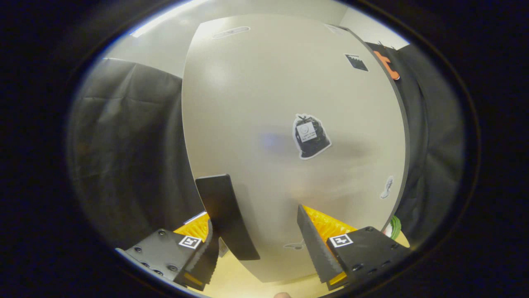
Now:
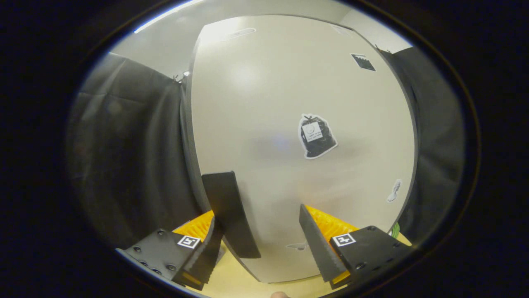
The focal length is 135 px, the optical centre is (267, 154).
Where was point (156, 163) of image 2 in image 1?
[173, 160]
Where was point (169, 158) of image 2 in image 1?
[185, 155]
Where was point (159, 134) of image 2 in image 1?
[175, 133]
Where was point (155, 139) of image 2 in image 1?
[171, 138]
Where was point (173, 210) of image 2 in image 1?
[189, 204]
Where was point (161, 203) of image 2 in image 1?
[177, 198]
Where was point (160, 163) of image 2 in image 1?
[177, 160]
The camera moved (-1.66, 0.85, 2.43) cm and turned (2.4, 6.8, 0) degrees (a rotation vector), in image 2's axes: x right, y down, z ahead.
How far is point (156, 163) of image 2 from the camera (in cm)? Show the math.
Same point in image 1: (173, 160)
Lens distortion: too large to triangulate
Estimated depth ≈ 50.8 cm
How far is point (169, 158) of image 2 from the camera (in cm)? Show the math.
Same point in image 1: (185, 155)
Lens distortion: too large to triangulate
Estimated depth ≈ 57.4 cm
